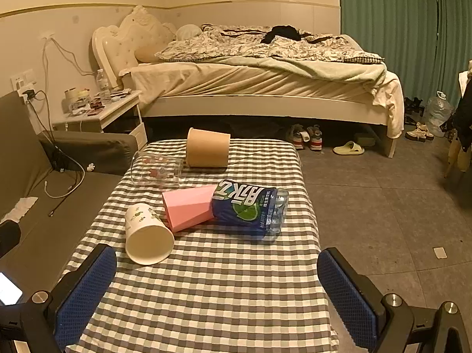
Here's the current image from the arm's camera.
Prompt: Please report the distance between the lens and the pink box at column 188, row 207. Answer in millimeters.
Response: 365 millimeters

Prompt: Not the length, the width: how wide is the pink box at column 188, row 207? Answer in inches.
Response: 2.8 inches

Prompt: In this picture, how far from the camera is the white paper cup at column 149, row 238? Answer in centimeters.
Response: 31.8 centimeters

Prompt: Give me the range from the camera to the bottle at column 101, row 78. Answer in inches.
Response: 44.8 inches

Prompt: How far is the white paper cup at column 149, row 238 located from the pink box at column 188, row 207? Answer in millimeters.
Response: 79 millimeters

